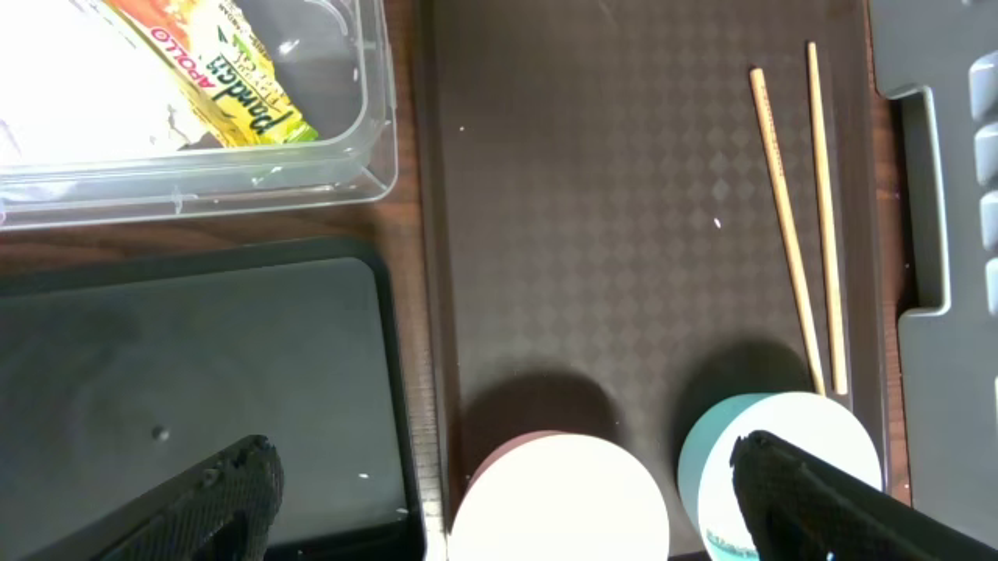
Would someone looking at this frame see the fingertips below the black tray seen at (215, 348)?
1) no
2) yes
2) yes
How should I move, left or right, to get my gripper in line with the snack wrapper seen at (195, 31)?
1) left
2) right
1) left
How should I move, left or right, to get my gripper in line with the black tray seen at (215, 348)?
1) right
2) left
2) left
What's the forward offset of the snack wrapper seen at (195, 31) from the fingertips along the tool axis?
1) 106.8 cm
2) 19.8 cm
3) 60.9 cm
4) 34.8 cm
2) 19.8 cm
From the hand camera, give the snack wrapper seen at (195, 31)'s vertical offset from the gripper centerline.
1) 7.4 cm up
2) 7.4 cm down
1) 7.4 cm up
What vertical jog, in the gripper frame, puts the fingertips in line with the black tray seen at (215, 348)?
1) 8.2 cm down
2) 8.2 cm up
1) 8.2 cm down
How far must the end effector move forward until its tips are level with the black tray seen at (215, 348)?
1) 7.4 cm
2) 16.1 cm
2) 16.1 cm
